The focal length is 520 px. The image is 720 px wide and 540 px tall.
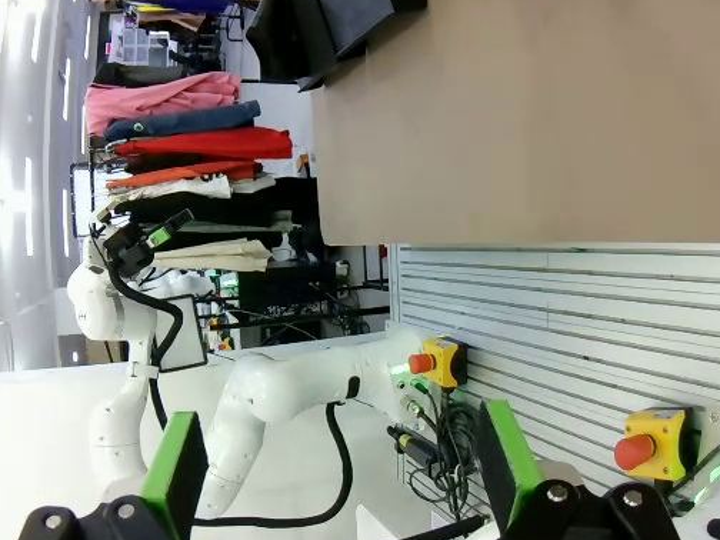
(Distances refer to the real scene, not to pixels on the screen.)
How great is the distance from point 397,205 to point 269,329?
2.765 meters

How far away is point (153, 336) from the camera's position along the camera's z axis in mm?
1032

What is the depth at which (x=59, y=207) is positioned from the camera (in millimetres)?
5125

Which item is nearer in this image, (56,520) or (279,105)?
(56,520)

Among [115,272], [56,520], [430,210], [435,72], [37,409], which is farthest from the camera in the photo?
[37,409]

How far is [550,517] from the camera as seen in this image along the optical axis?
0.333 feet

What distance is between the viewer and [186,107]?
2.080 meters

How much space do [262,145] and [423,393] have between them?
1451mm

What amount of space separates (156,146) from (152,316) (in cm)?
117.3

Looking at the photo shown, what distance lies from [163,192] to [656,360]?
189.4 cm

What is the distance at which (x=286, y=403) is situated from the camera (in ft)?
3.036

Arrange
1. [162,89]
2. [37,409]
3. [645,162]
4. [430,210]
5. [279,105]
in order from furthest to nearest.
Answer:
[279,105]
[162,89]
[37,409]
[430,210]
[645,162]

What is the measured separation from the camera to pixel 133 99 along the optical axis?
199.8 centimetres

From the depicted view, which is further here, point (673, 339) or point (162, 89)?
point (162, 89)

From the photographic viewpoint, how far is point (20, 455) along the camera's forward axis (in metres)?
1.259

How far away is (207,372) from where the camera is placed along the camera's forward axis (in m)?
1.279

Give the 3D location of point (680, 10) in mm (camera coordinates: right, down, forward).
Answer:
(287, -227, 358)

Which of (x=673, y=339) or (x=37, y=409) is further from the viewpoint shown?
(x=37, y=409)

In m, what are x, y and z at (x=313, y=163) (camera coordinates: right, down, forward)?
(-0.322, -0.747, 3.595)

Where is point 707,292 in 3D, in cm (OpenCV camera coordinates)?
(39.6, 2.5, 50.0)

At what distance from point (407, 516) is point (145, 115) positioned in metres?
1.842

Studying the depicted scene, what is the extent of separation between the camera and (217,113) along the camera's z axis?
79.69 inches

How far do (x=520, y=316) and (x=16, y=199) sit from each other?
454.7 centimetres
